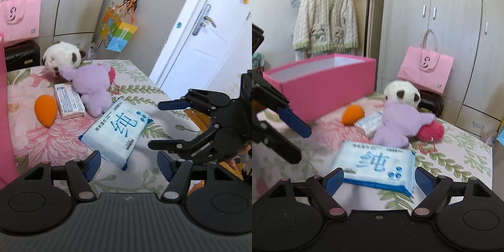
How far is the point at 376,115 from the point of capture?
0.31 meters

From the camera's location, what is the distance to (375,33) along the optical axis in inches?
44.00

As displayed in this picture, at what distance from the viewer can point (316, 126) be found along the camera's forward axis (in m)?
0.29

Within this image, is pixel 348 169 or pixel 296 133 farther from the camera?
pixel 296 133

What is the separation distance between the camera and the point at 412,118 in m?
0.25

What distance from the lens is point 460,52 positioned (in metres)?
0.74

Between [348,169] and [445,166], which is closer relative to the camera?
[348,169]

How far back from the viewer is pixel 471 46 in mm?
673

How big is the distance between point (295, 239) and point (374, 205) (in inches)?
5.84

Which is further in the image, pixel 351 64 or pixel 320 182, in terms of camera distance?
pixel 351 64

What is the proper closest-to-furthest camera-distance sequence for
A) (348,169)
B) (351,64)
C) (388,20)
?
(348,169), (351,64), (388,20)

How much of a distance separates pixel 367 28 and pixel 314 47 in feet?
1.41

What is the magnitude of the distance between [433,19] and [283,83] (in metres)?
0.96

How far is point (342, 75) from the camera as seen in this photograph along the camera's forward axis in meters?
0.32

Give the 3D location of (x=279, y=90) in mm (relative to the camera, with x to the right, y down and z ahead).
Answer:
(-184, -71, 219)

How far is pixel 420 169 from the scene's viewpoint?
0.400ft

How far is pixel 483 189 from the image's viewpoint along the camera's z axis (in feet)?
0.21

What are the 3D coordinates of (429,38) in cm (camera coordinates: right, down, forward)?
(34.0, -59.1, 79.7)

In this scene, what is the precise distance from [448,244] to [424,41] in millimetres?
1046

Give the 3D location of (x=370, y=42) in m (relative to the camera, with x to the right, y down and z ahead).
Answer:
(-0.065, -0.746, 1.137)

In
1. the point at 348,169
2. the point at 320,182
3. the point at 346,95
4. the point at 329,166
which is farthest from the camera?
the point at 346,95

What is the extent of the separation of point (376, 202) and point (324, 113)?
0.789 ft

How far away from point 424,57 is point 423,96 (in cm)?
25.8
